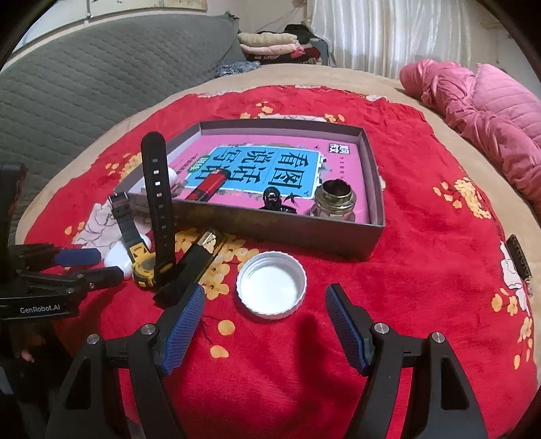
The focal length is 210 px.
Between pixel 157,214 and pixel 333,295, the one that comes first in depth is pixel 333,295.
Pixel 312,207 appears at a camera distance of 190 mm.
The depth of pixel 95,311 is 139 mm.
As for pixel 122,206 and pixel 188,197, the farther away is pixel 188,197.
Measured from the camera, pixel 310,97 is 467 mm away.
